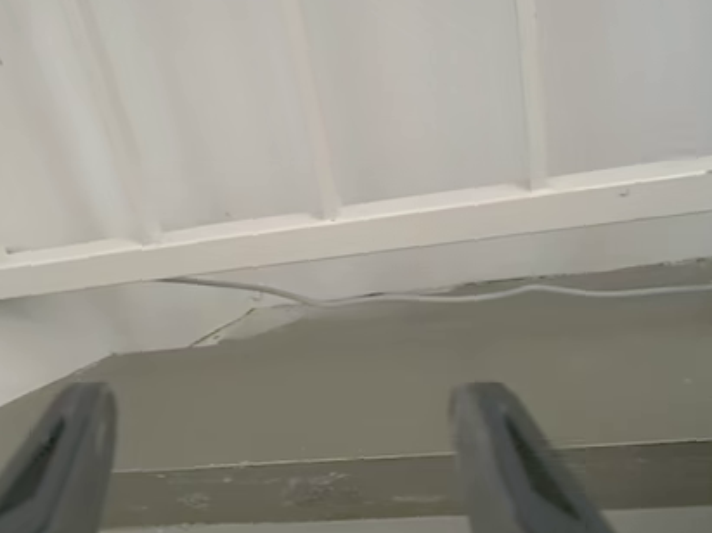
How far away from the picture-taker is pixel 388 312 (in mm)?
1045

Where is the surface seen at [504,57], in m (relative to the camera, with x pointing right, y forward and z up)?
(0.139, 0.848, 0.196)

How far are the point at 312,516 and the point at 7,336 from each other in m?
0.450

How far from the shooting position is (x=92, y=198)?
3.363 ft

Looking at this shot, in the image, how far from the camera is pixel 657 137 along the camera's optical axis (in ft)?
2.967

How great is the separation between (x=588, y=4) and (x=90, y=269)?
0.554 m

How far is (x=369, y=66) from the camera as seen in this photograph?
2.822 ft

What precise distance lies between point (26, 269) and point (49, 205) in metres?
0.118

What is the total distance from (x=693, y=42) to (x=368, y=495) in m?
0.531

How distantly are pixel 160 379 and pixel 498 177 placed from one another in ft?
1.476

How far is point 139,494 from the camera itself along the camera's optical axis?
84.5 cm

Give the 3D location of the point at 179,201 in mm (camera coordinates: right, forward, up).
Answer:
(-196, 936, 72)

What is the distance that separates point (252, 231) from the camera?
0.861m

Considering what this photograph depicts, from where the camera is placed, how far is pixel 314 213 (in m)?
0.862

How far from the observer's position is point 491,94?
86.2 cm

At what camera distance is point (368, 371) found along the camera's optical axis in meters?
0.930

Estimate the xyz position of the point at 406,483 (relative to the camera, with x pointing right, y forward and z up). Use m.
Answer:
(0.048, 0.798, -0.206)

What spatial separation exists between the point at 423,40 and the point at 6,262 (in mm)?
504
